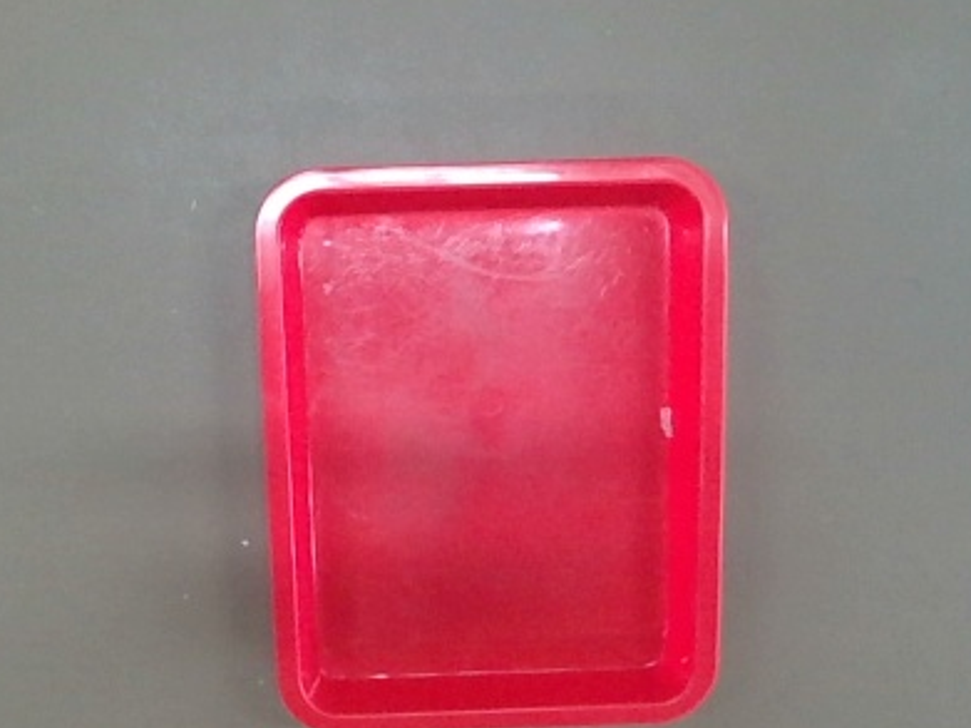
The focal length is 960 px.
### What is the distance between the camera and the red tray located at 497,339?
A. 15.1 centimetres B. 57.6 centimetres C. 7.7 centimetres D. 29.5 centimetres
B. 57.6 centimetres

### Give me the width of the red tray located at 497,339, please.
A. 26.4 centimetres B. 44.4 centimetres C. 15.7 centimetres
A. 26.4 centimetres

